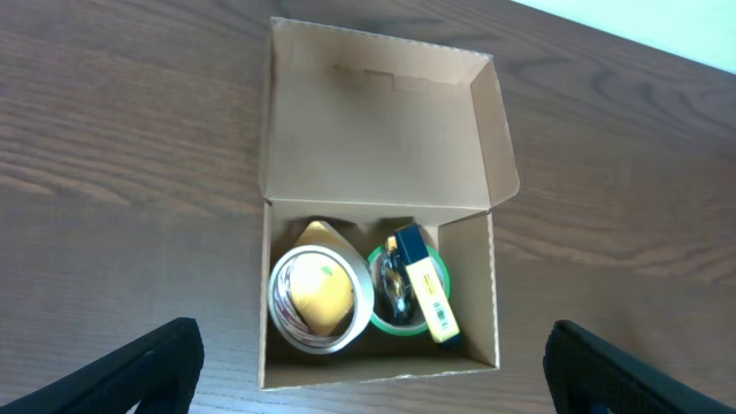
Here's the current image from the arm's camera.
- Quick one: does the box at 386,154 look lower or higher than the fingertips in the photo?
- higher
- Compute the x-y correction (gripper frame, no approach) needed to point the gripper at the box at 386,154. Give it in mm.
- right: 14 mm, down: 26 mm
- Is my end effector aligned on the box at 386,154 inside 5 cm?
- yes
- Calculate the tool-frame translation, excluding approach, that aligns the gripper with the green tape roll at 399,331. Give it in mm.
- right: 27 mm, down: 177 mm
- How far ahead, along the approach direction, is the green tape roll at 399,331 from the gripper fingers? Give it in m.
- approx. 0.183 m
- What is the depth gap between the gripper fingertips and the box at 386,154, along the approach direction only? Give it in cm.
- approx. 23.0 cm
